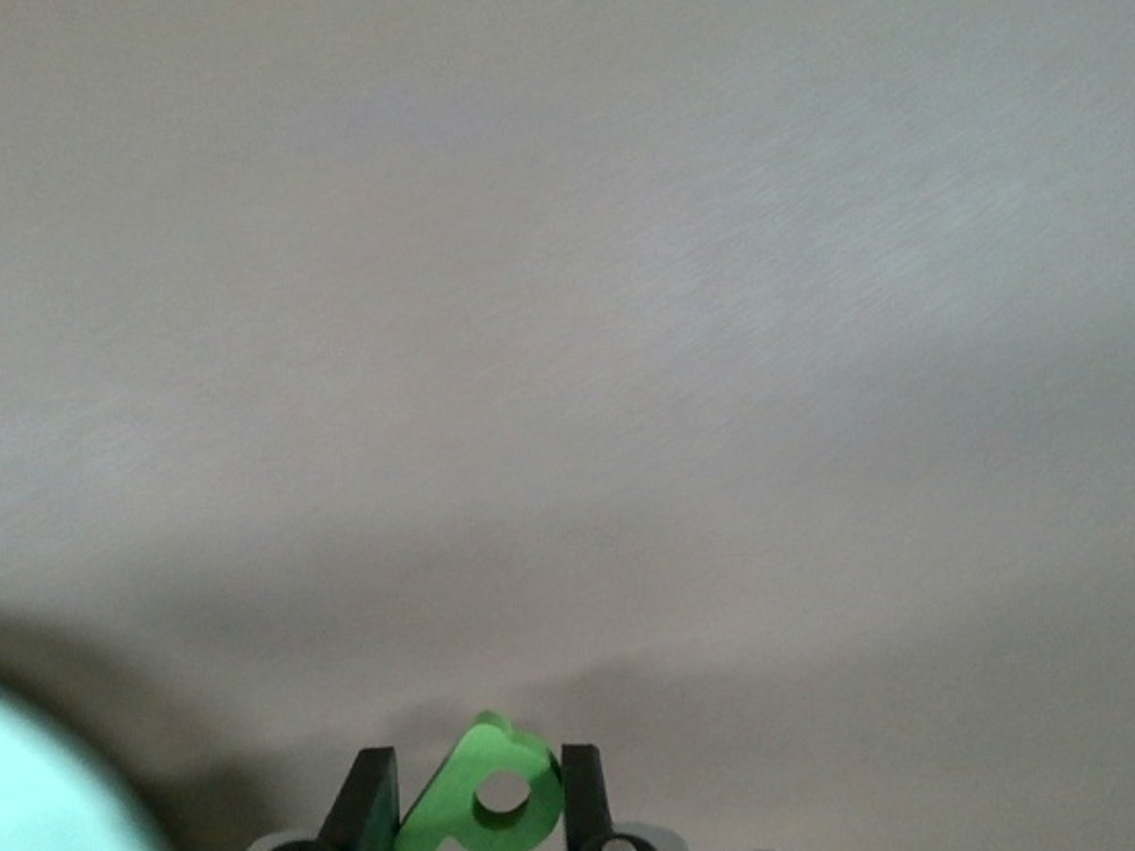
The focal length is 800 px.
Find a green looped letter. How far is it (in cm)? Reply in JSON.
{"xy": [450, 812], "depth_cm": 14.7}
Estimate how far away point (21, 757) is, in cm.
19.3
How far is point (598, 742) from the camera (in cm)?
19.7
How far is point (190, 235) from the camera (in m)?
0.191
